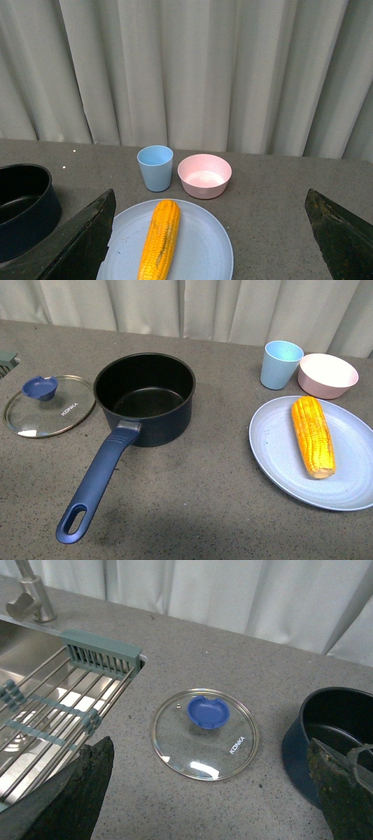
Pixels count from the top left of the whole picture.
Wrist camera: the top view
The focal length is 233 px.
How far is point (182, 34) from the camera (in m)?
0.518
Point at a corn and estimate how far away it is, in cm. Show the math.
Location: (160, 239)
Edges: (146, 237), (176, 245)
Span in the image = sqrt((176 - 146)**2 + (245 - 237)**2) = 31 px
Physical span ~ 4.8 cm
Distance from the camera = focal length * physical span / span in the image = 233 * 4.8 / 31 = 36.1 cm
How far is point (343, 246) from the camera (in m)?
0.078
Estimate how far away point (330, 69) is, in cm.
55.4
